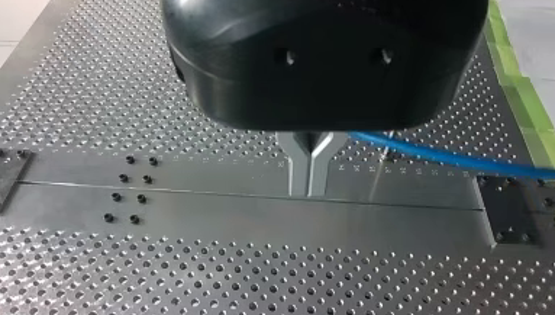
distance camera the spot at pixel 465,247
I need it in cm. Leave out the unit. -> 50.3
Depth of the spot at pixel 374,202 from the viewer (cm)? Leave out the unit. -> 54.2
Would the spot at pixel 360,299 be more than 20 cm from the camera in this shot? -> Yes
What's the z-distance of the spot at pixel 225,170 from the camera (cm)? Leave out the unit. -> 56.9
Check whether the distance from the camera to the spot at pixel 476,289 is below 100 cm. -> Yes
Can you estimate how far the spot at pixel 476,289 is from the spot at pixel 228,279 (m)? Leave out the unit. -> 0.265
